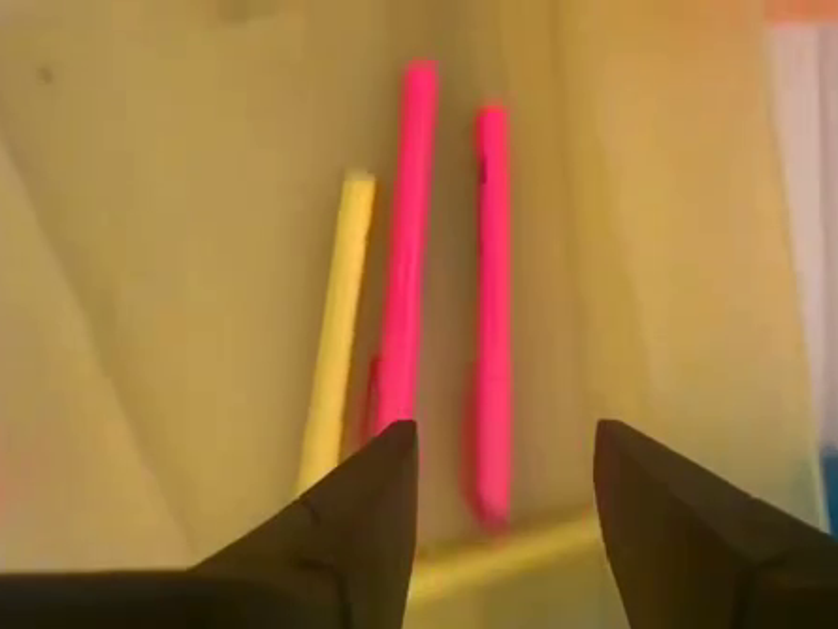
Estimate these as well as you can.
How far is the pink marker at (492, 364) in front of your fingers, counting only the gripper's forward direction? (Unit: m)
=> Along where the gripper points, the separation between its tips and the pink marker at (492, 364) is 0.083 m.
my fingertips and the yellow marker at (326, 415): how far apart? (Unit: m)
=> The distance from the fingertips to the yellow marker at (326, 415) is 0.090 m.
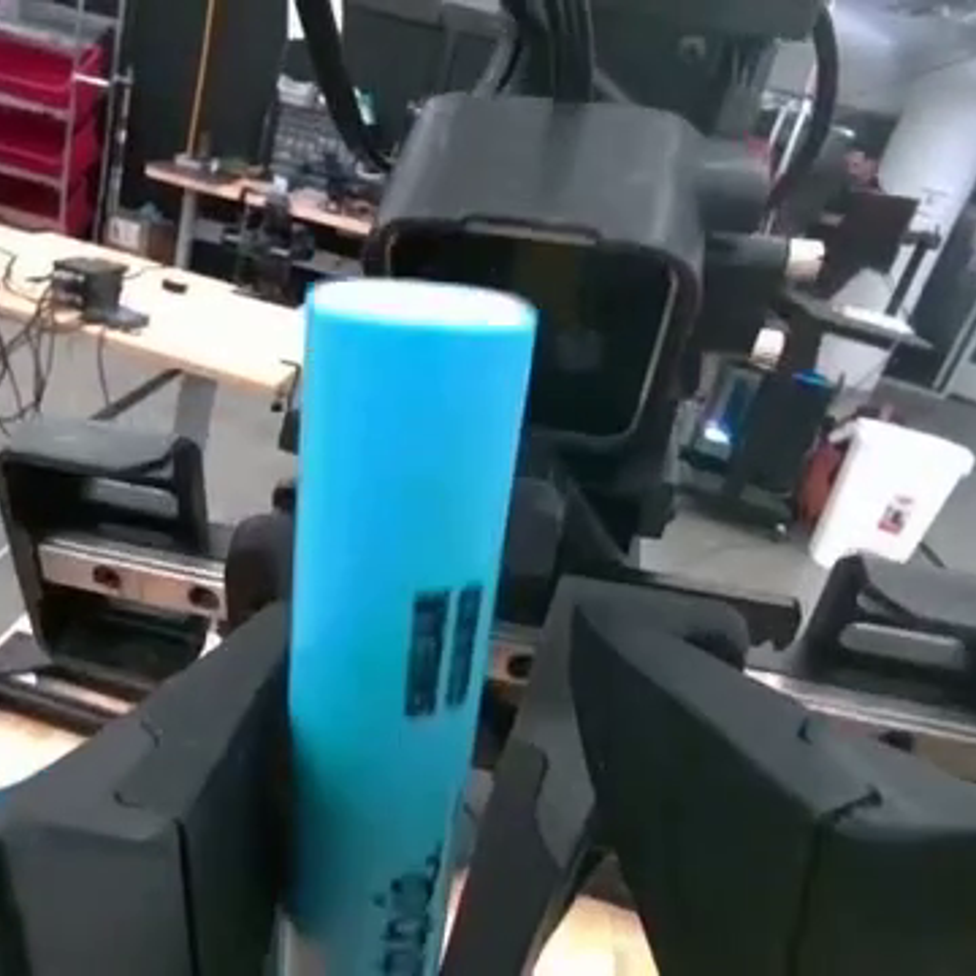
my fingertips and the blue marker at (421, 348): how far apart? (Unit: m)
=> The distance from the fingertips to the blue marker is 0.051 m.
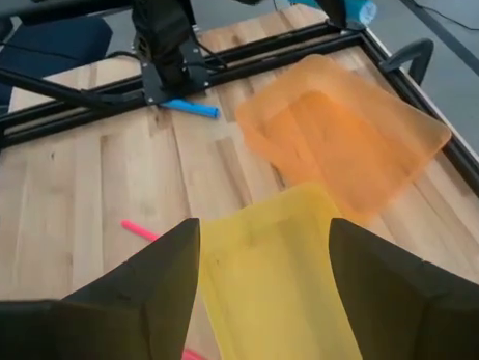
my fingertips and the pink marker at (131, 226): how far apart? (Unit: m)
=> The distance from the fingertips to the pink marker at (131, 226) is 0.429 m.
